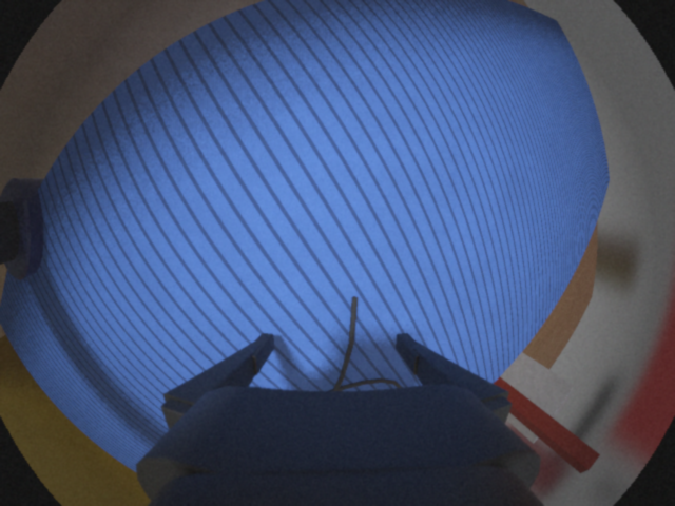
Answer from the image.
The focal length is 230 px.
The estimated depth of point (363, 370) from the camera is 17.5 centimetres.
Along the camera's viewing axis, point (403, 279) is 16.5 centimetres out.
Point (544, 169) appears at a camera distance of 19.6 centimetres.
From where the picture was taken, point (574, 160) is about 22.4 centimetres away.
